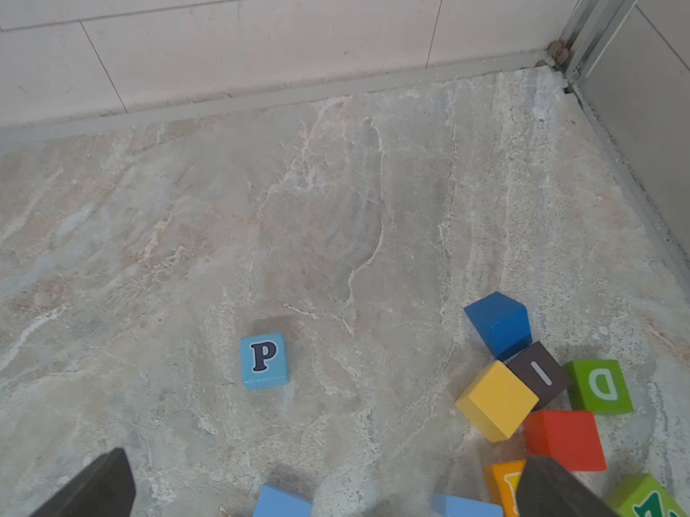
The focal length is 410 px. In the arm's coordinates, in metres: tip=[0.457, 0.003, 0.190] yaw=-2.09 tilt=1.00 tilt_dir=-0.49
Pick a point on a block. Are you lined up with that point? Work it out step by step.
Block: pixel (495, 402)
Where the gripper would land, going straight down: (332, 492)
Offset right in the picture ≈ 0.097 m
Offset up in the picture ≈ 0.043 m
Picture right, in the arm's axes = (cos(yaw), sin(yaw)) = (cos(-2.09), sin(-2.09)) = (-0.496, -0.868)
Picture up, in the arm's axes = (-sin(yaw), cos(yaw)) = (0.868, -0.496)
Move = offset right × picture right + offset up × picture up = 0.097 × (-0.496, -0.868) + 0.043 × (0.868, -0.496) = (-0.011, -0.106) m
Goal = tip + move = (0.457, 0.003) + (-0.011, -0.106) = (0.446, -0.103) m
Distance to move = √((-0.011)² + (-0.106)²) = 0.107 m
Lined up (within 0.02 m)? 0.107 ≥ 0.02, so no
